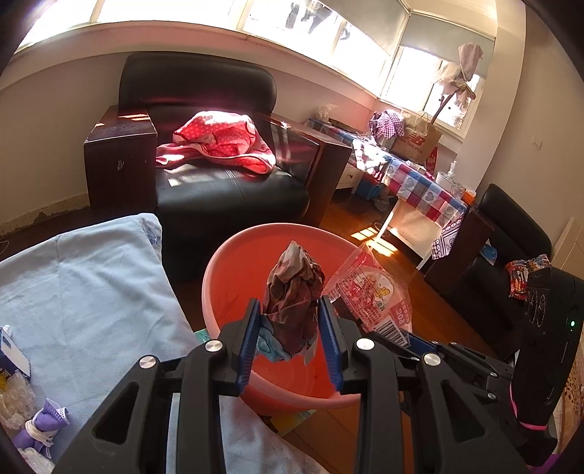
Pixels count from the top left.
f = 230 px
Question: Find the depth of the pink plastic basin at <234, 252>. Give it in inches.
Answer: 9.5 inches

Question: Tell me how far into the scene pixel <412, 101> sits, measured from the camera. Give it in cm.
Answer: 157.7 centimetres

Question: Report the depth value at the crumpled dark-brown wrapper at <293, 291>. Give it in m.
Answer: 0.110 metres

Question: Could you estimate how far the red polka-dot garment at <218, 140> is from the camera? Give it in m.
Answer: 0.755 metres

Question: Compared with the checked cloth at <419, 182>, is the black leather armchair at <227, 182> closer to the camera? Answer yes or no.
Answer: yes

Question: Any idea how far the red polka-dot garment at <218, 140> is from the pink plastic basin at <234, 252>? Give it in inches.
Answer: 27.2 inches

